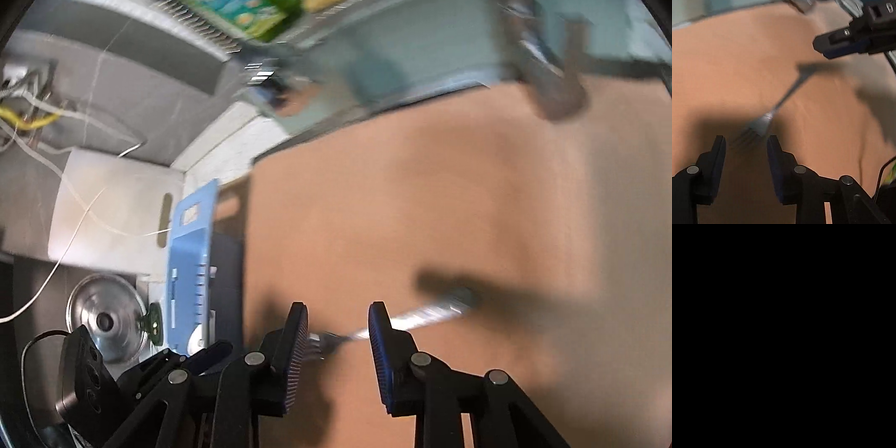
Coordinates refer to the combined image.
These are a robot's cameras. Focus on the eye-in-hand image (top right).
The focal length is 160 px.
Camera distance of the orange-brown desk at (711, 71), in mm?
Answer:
Approximately 187 millimeters.
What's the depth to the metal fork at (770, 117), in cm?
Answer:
The depth is 19.0 centimeters.
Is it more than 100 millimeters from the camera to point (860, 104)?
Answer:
yep
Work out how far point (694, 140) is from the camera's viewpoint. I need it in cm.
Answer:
Roughly 15.5 centimeters from the viewpoint.
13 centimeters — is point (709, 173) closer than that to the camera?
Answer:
yep
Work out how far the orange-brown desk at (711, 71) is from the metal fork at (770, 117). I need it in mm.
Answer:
About 97 millimeters apart.
